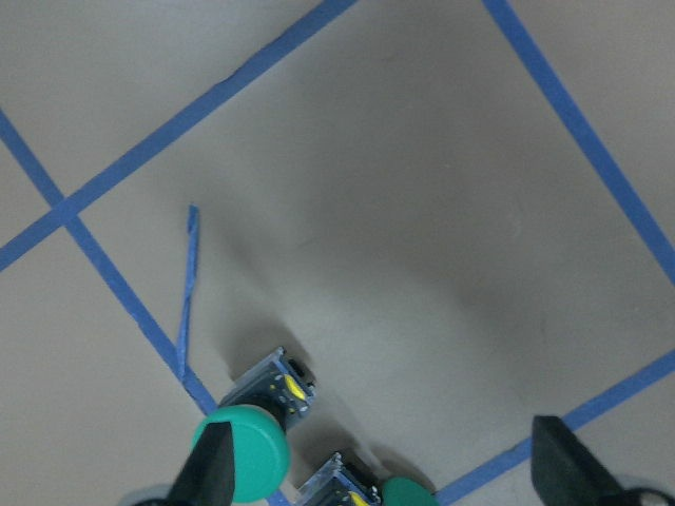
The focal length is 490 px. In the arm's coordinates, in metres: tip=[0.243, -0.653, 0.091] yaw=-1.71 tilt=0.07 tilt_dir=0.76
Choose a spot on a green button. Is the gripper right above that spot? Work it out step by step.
Green button: pixel (399, 490)
Where the gripper would land: (376, 352)
Error right in the picture ~ 0.010 m
Error up in the picture ~ -0.068 m
Picture right, in the arm's axes = (cos(yaw), sin(yaw)) = (cos(-1.71), sin(-1.71)) = (-0.139, -0.990)
Picture up, in the arm's axes = (-sin(yaw), cos(yaw)) = (0.990, -0.139)
Move = error right * picture right + error up * picture up = 0.010 * (-0.139, -0.990) + (-0.068) * (0.990, -0.139) = (-0.069, 0.000) m
New position = tip + move = (0.243, -0.653) + (-0.069, 0.000) = (0.174, -0.653) m
Distance to move = sqrt((-0.069)**2 + 0.000**2) = 0.069 m
Lined up (within 0.02 m)? 0.069 >= 0.02, so no
